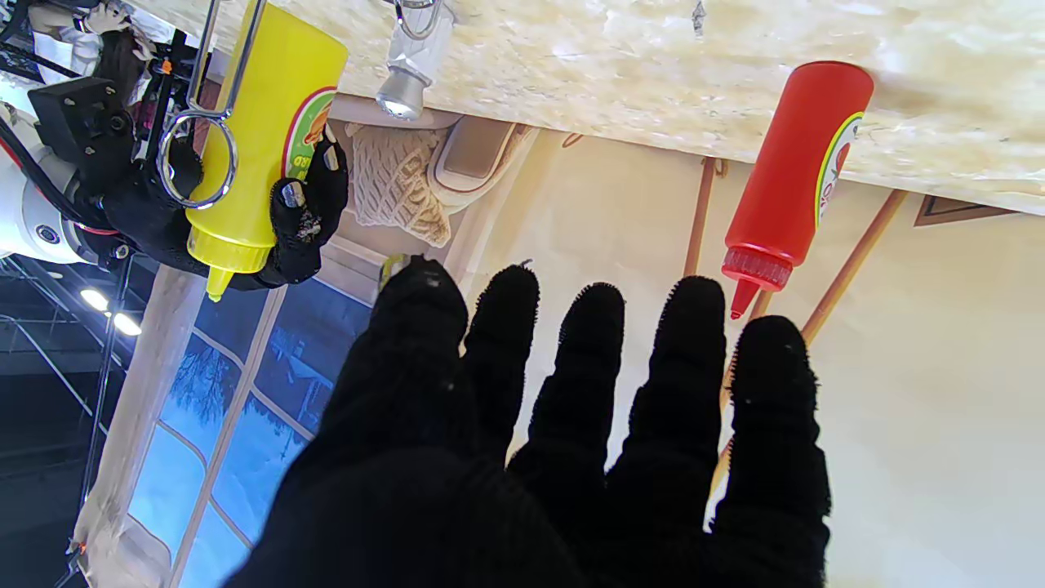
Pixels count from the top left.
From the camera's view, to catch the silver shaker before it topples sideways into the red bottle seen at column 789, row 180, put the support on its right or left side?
right
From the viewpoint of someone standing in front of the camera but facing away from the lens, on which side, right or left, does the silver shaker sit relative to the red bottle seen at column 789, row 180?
left
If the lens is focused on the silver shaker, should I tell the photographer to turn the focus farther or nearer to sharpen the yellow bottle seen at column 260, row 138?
nearer
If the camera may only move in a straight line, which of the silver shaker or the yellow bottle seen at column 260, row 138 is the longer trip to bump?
the silver shaker
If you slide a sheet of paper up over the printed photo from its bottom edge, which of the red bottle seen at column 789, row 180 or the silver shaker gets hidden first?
the red bottle
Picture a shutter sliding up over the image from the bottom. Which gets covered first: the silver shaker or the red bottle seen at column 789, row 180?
the red bottle
